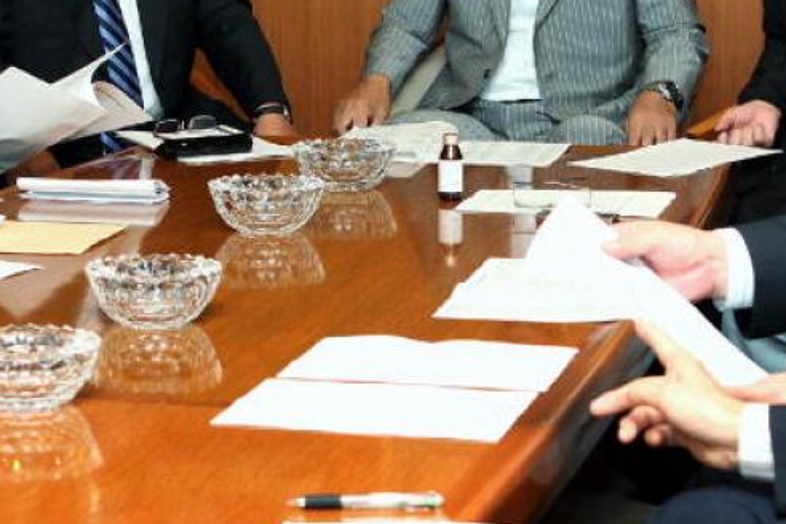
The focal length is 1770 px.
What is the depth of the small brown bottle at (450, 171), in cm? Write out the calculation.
Opposite edges: (450, 132), (450, 201)
Real span across the view ~ 13.9 cm
Apparent span = 201 - 132 = 69 px
Depth = focal length * real span / apparent span = 1770 * 13.9 / 69 = 356.6 cm
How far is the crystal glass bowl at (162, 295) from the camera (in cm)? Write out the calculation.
Opposite edges: (85, 274), (223, 274)
Real span across the view ~ 19.0 cm
Apparent span = 223 - 85 = 138 px
Depth = focal length * real span / apparent span = 1770 * 19.0 / 138 = 243.7 cm
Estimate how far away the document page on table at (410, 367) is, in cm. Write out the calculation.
Opposite edges: (301, 354), (565, 369)
Real span across the view ~ 33.8 cm
Apparent span = sqrt((565 - 301)**2 + (369 - 354)**2) = 264 px
Depth = focal length * real span / apparent span = 1770 * 33.8 / 264 = 226.6 cm
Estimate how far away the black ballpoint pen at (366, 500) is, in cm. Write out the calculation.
Opposite edges: (290, 501), (443, 500)
Real span across the view ~ 15.2 cm
Apparent span = sqrt((443 - 290)**2 + (501 - 500)**2) = 153 px
Depth = focal length * real span / apparent span = 1770 * 15.2 / 153 = 175.8 cm
